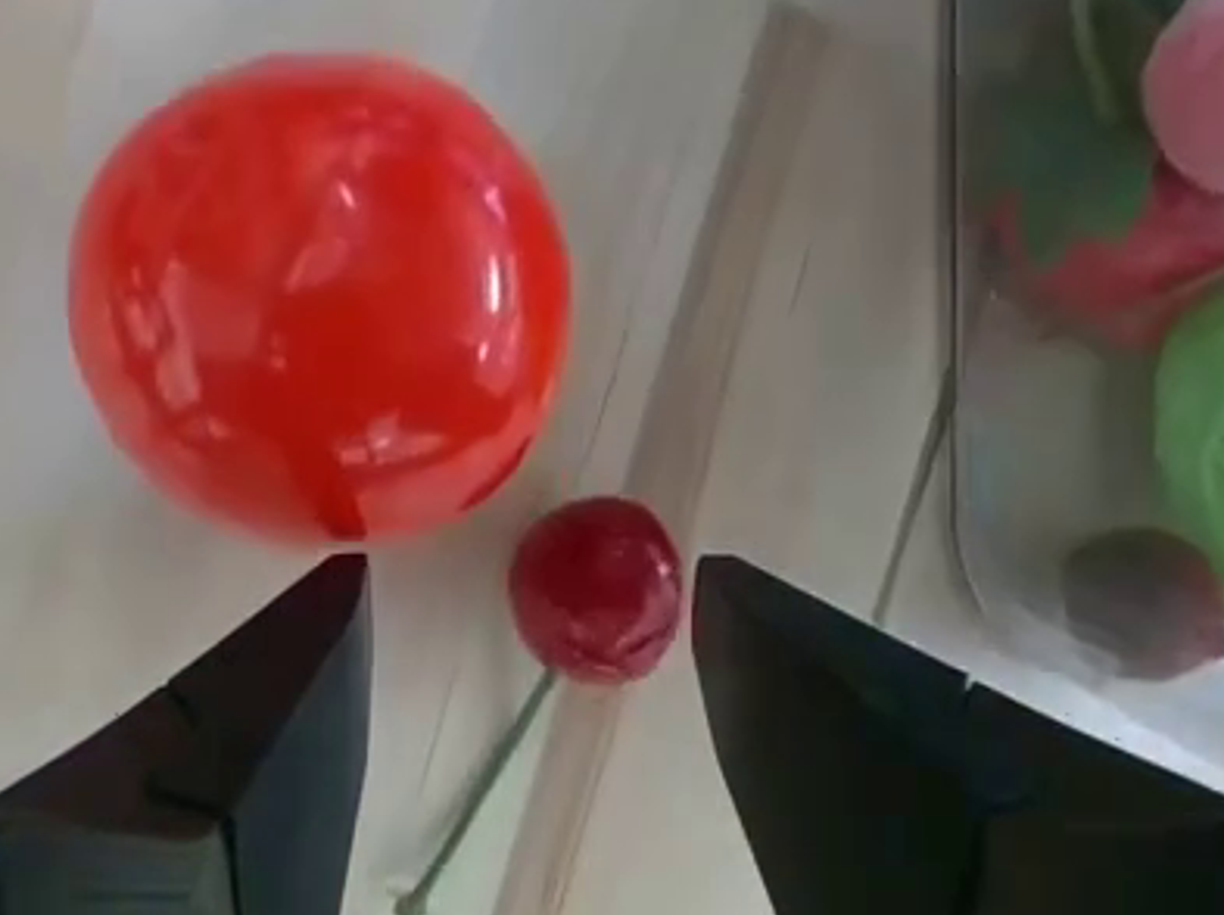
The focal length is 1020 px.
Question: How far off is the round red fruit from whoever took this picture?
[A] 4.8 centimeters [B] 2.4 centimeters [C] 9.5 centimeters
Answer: [C]

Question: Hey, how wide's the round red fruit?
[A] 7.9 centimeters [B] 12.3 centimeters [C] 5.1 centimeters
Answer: [C]

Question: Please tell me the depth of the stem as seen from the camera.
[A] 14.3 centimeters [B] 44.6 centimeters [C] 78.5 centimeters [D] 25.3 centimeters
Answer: [A]

